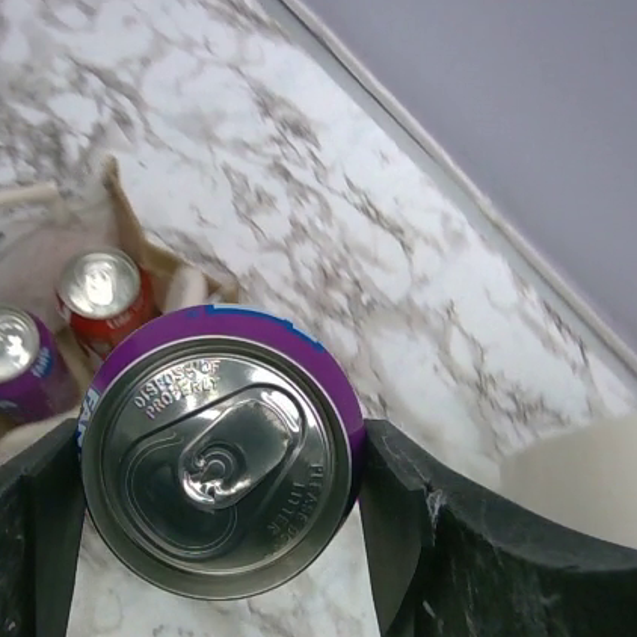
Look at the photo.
Looking at the picture, what's the actual width of the purple Fanta can seen at (222, 424)? Roughly is fine.
~2 inches
Which is at less depth: the red can seen at (104, 293) or the purple Fanta can seen at (222, 424)?
the purple Fanta can
Estimate how far the purple Fanta can seen at (222, 424) lies from the red can seen at (104, 293) in the physical scene. Roughly is fine.
~12 inches
